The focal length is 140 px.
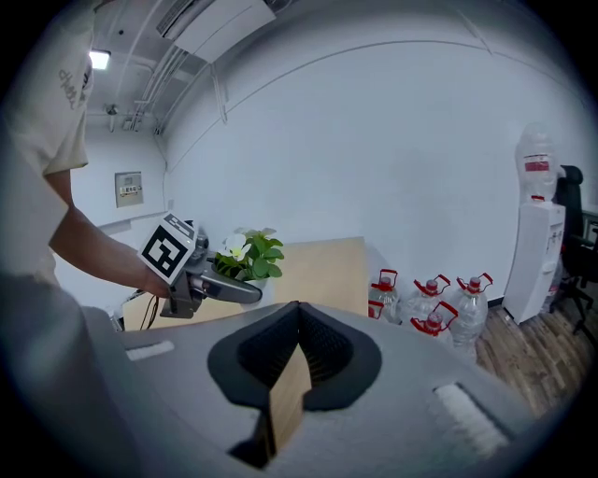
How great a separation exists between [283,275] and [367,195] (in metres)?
0.646

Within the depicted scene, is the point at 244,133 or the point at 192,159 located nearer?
the point at 244,133

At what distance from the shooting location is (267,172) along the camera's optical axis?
3.284 feet

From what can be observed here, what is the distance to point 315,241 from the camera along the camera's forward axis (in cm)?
95.9

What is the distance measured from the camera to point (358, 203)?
2.624ft

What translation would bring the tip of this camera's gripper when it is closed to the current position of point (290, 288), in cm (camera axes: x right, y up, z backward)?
(-2.6, -10.9, -30.9)

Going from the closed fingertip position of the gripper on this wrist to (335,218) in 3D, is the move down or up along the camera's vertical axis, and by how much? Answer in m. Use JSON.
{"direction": "up", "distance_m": 0.161}

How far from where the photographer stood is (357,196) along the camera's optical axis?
2.597 feet

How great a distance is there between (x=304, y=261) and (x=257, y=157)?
90.6 centimetres

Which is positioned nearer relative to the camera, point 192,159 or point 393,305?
point 393,305

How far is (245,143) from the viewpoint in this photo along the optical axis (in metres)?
1.020

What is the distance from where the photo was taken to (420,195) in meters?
0.641

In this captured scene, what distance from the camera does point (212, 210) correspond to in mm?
1380

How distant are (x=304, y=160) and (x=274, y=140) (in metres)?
0.301

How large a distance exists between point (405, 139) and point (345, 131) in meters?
0.352

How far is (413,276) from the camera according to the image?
0.744 metres

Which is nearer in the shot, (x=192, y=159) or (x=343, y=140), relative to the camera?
(x=343, y=140)

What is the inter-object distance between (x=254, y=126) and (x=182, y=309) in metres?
1.288

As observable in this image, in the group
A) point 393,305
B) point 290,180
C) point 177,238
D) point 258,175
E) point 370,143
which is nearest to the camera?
point 177,238

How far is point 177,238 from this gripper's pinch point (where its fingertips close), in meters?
0.162

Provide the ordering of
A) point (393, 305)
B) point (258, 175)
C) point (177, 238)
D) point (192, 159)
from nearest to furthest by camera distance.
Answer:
point (177, 238) → point (393, 305) → point (258, 175) → point (192, 159)

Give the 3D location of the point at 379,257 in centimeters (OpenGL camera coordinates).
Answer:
(49.1, -13.3, -81.3)

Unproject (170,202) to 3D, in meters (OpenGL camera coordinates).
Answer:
(-2.115, 0.549, -1.783)

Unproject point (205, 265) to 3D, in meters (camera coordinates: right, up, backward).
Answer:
(-0.147, -0.046, -0.191)

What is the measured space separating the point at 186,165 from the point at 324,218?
1.929 m

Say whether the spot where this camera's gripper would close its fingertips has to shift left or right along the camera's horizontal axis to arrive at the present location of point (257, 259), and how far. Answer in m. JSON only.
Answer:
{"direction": "left", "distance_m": 0.059}

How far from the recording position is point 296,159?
88.6 centimetres
